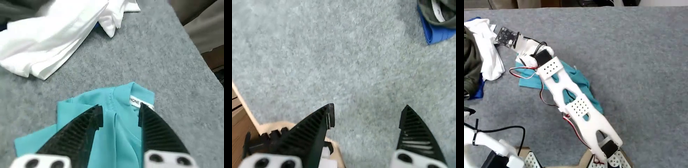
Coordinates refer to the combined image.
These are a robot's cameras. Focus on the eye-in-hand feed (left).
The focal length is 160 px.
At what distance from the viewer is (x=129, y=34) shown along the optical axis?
25.3cm

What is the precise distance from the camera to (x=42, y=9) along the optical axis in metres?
0.21

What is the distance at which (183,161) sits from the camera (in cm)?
7.3

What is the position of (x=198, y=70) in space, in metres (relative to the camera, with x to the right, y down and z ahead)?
(0.156, -0.020, 0.281)

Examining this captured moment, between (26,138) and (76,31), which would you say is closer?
(26,138)

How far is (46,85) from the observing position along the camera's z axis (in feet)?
0.64

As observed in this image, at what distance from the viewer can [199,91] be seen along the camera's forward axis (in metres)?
0.27

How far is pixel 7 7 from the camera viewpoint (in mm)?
184

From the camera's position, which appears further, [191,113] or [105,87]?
[191,113]

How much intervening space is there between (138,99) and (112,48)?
8.5 centimetres

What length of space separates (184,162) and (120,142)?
0.13 m

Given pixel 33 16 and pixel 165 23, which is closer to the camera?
pixel 33 16

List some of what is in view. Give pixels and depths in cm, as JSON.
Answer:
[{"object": "teal shirt", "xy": [122, 98], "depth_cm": 21.2}]

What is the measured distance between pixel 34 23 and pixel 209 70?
0.956ft

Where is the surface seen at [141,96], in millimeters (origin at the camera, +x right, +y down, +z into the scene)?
(46, 21, 229)

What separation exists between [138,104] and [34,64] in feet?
0.46

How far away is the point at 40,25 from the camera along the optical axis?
0.19 m

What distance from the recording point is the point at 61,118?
0.596 ft
